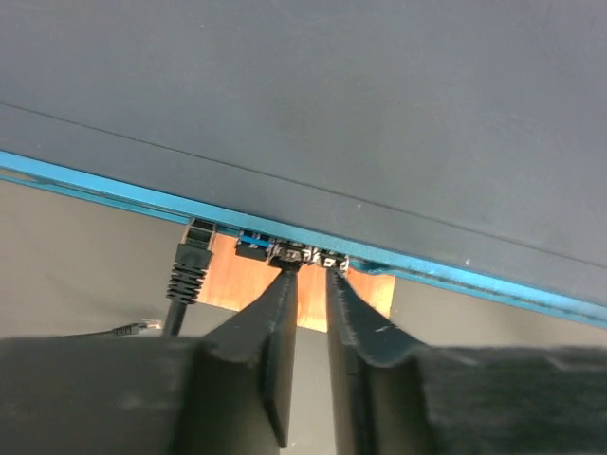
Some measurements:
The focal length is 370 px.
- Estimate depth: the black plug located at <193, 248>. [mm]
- 145 mm, roughly.
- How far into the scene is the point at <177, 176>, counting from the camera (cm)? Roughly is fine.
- Its depth is about 13 cm.
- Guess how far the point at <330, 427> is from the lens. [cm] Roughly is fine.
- 40 cm from the camera.
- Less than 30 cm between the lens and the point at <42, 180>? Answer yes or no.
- yes
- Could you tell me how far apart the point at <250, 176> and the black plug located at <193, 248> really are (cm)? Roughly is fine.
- Just about 4 cm.
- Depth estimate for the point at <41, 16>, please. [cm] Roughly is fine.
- 13 cm, roughly.
